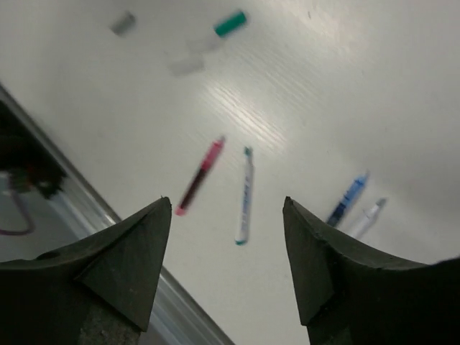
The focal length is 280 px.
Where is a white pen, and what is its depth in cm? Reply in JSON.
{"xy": [241, 237], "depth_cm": 32.2}
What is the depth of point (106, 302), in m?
0.077
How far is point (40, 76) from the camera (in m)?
0.439
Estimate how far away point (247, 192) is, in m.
0.309
